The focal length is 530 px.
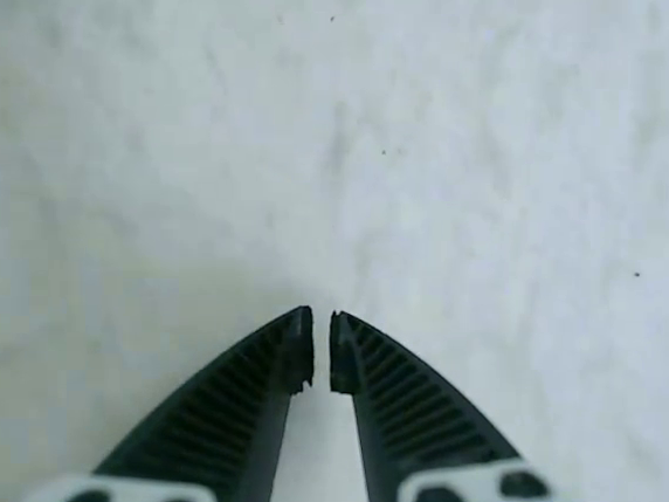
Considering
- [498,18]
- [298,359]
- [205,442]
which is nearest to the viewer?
[205,442]

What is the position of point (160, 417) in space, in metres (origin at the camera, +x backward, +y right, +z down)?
(-0.095, -0.031, 0.029)

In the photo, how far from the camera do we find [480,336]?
0.463 feet

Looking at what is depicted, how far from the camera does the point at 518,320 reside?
14.2cm

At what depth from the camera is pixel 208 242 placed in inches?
5.44

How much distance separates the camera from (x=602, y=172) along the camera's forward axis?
0.15 metres

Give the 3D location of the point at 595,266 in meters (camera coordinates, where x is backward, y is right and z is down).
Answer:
(-0.145, 0.073, 0.004)

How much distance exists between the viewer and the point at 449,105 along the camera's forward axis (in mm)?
147

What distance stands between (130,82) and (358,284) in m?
0.08

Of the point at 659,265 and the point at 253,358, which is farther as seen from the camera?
the point at 659,265

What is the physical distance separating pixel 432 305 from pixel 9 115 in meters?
0.12

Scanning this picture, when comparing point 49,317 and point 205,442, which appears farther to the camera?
point 49,317

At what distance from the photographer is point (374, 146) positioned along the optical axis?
0.14m

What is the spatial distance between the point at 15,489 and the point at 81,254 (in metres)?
0.06

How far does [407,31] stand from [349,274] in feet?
0.23

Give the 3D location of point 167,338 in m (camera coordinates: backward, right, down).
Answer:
(-0.135, -0.042, 0.022)

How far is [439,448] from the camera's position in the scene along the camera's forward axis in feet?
0.29

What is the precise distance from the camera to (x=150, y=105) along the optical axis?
0.14 metres

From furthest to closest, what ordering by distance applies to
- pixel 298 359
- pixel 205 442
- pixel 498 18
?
pixel 498 18
pixel 298 359
pixel 205 442

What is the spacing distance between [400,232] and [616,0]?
0.316 ft

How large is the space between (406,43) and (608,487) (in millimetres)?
134

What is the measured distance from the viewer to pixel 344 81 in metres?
0.15
